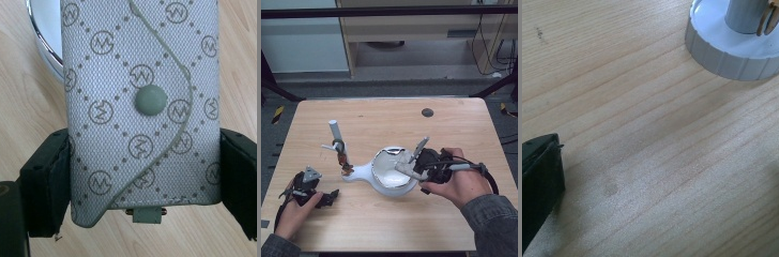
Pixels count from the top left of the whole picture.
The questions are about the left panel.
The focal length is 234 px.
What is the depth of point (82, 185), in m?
0.084
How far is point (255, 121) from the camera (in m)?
0.310
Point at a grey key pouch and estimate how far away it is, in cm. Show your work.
Position in the image: (141, 107)
Opposite edges: (68, 113), (218, 111)
Size in pixels = sqrt((218 - 68)^2 + (113 - 111)^2) = 150 px
Real size: about 5.5 cm
Depth = focal length * real size / size in pixels = 234 * 5.5 / 150 = 8.6 cm
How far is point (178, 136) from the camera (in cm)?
8.4
